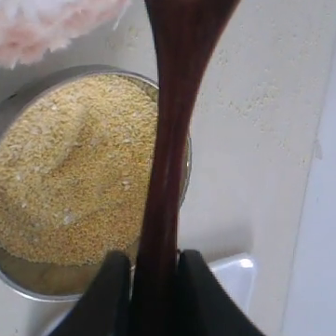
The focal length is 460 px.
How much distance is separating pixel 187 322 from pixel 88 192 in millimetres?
201

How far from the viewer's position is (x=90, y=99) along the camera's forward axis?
0.859ft

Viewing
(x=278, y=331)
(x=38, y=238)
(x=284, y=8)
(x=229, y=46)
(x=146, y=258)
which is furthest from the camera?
(x=278, y=331)

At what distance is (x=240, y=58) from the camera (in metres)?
0.40

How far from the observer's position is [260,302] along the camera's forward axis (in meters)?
0.57

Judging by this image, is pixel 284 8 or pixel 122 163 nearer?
pixel 122 163

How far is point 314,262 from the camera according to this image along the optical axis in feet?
1.85

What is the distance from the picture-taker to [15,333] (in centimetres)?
33.5

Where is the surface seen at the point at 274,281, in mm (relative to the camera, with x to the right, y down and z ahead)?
(132, 140, 573)

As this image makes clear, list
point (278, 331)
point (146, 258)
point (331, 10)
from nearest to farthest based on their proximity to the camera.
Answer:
point (146, 258) < point (331, 10) < point (278, 331)

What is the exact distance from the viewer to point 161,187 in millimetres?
106

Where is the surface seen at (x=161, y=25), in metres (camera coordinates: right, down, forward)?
(-0.002, -0.034, 0.111)

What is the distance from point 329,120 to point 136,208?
0.30 metres

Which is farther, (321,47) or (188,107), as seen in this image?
(321,47)

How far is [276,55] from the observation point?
0.43 meters

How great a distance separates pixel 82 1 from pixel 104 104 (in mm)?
116

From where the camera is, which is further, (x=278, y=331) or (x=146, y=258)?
(x=278, y=331)

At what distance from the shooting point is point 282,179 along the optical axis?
0.51 meters

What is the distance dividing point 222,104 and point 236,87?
0.02 m

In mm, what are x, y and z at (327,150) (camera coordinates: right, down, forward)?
(179, -20, 523)

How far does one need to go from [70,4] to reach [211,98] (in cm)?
24.9

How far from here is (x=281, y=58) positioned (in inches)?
17.29
